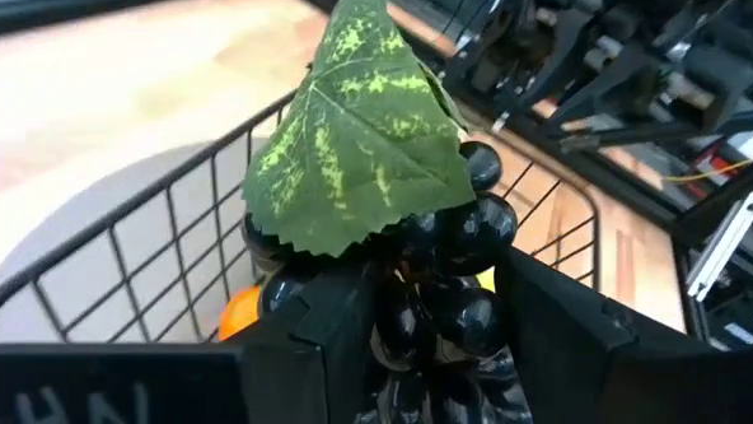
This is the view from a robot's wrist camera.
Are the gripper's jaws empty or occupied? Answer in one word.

Occupied

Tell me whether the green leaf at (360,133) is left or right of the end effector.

left

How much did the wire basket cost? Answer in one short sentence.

I can't tell the basket's price from the photo.

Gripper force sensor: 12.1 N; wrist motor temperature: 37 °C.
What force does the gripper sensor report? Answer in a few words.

12.1 N

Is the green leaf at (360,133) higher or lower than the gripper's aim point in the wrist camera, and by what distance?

up by 0.038 m

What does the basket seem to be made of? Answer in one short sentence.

It seems to be made of black metal wire.

